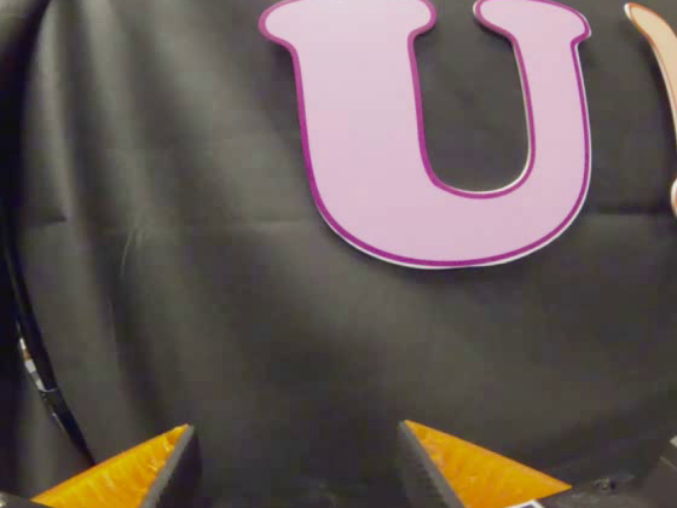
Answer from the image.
depth at the black cloth wall near [192, 218]: 328 millimeters
the spot at pixel [139, 275] observed depth: 324 millimeters
